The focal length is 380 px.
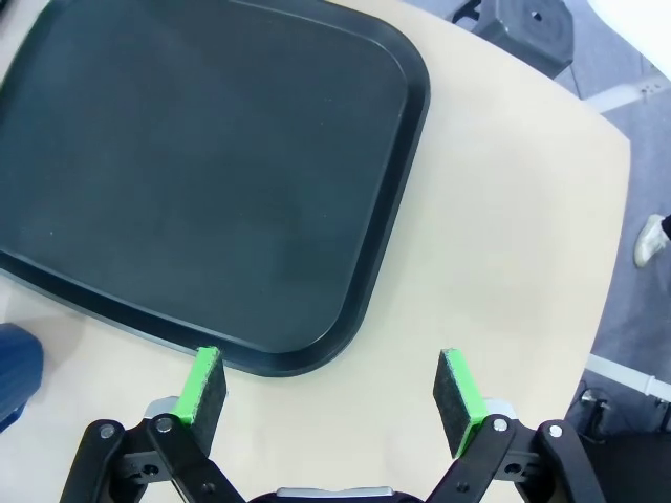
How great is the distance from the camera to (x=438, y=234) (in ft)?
0.889

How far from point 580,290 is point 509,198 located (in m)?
0.114

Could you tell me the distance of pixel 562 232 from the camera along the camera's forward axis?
0.287 metres

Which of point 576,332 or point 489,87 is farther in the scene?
point 576,332

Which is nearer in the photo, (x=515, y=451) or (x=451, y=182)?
(x=515, y=451)

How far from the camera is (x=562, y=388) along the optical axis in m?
0.295

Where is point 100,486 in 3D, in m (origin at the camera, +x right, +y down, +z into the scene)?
(-0.055, 0.052, 0.064)

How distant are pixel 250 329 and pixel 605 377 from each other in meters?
1.648

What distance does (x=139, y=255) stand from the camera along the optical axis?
23.8 cm

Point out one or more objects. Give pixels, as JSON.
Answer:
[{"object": "mug", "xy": [15, 371]}]

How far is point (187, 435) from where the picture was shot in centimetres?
8.5

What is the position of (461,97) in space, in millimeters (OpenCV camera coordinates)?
(99, -128, 270)

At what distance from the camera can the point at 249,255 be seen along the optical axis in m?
0.249

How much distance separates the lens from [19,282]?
21.2 cm

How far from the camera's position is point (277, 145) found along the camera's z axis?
0.815 ft

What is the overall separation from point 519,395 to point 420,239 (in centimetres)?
16.6

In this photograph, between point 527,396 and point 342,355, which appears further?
point 527,396
